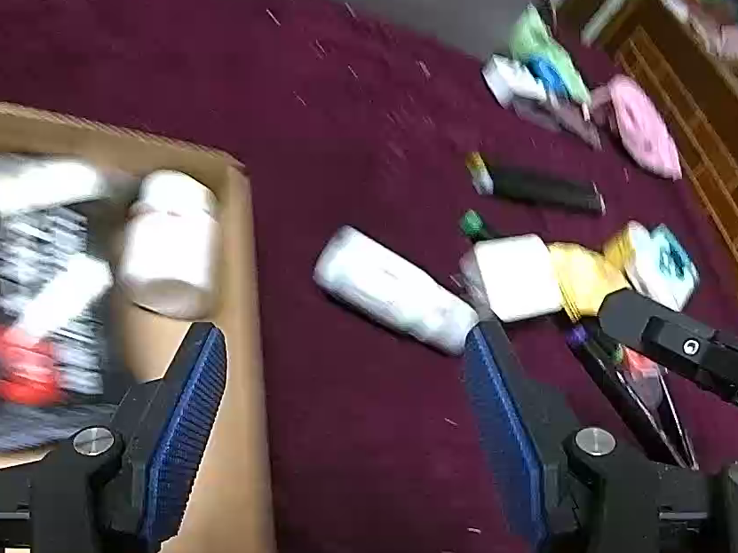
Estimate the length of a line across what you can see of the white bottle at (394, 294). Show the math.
Physical size ≈ 3.3 cm
Edges: (379, 321), (413, 264)
Size in pixels = sqrt((413 - 379)^2 + (321 - 264)^2) = 66 px
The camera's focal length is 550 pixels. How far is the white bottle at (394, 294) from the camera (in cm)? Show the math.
Depth = focal length * physical size / size in pixels = 550 * 3.3 / 66 = 27.5 cm
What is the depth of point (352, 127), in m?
0.370
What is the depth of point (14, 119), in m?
0.210
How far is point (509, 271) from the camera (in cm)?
30.7
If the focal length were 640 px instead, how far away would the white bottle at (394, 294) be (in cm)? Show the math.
Depth = focal length * physical size / size in pixels = 640 * 3.3 / 66 = 32.0 cm
